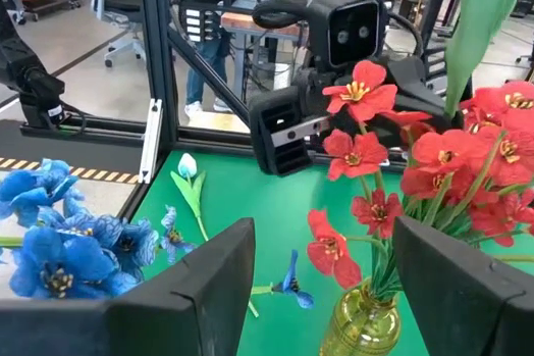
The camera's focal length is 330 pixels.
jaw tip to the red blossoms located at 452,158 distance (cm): 8.7
